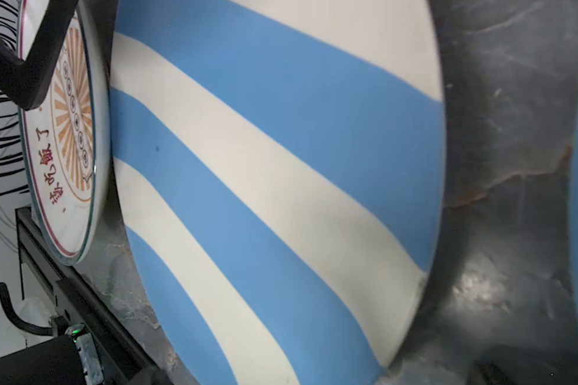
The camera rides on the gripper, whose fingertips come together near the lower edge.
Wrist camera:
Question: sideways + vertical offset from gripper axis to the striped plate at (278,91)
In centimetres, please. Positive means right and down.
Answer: -1.2, -4.7

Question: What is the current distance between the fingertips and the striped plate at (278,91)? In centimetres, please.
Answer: 8.3

